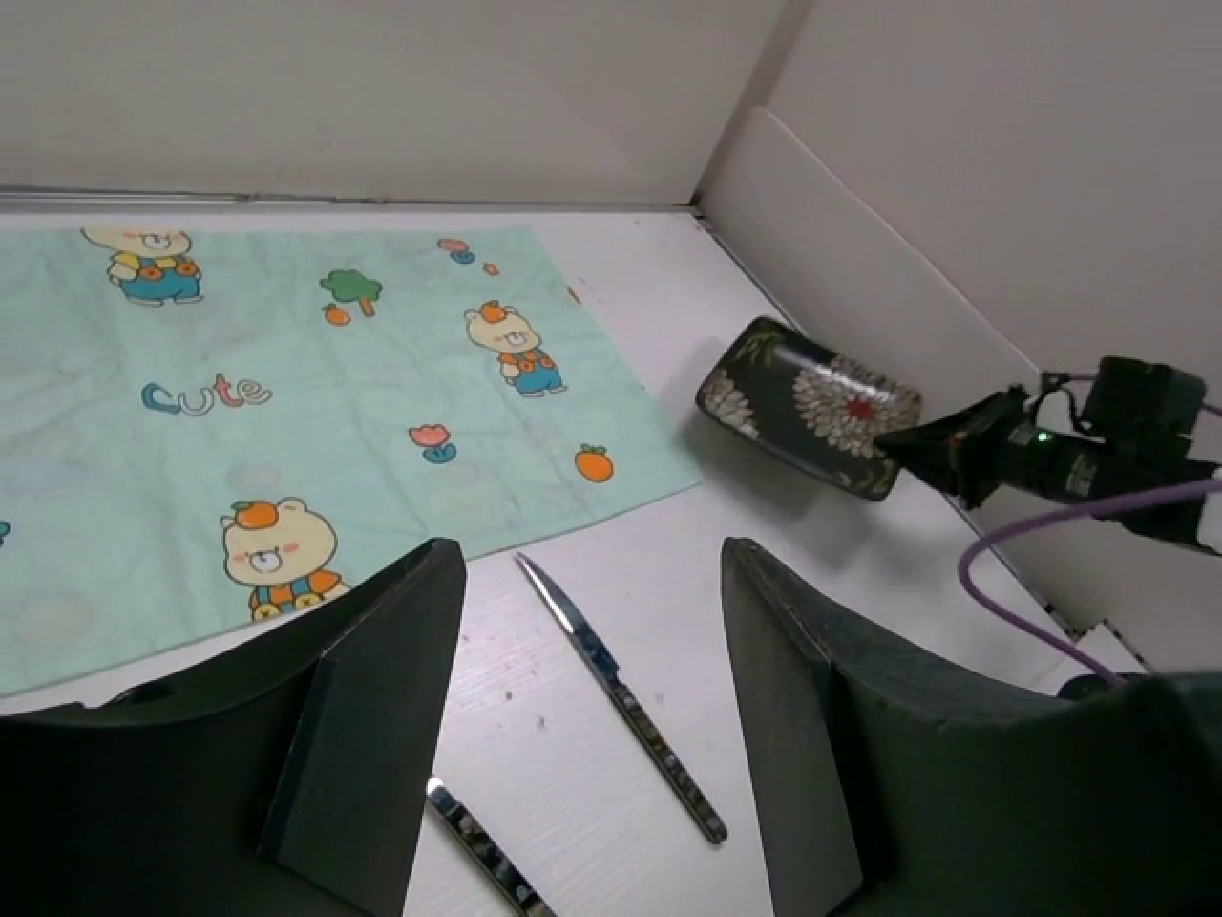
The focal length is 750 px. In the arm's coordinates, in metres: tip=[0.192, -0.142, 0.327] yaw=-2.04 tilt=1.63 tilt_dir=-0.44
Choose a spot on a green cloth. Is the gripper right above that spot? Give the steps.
Green cloth: at (125, 568)
Spot straight below the gripper: (355, 910)
Gap right in the picture ~ -0.168 m
Gap up in the picture ~ 0.158 m
Picture right, in the arm's axes = (cos(yaw), sin(yaw)) = (cos(-2.04), sin(-2.04)) = (-0.452, -0.892)
Picture up, in the arm's axes = (-sin(yaw), cos(yaw)) = (0.892, -0.452)
Move = gap right * picture right + gap up * picture up = -0.168 * (-0.452, -0.892) + 0.158 * (0.892, -0.452) = (0.217, 0.078) m
Target = tip + move = (0.192, -0.142) + (0.217, 0.078) = (0.409, -0.064) m
Distance to move = sqrt(0.217**2 + 0.078**2) = 0.231 m
Lined up (within 0.02 m)? 0.231 >= 0.02, so no
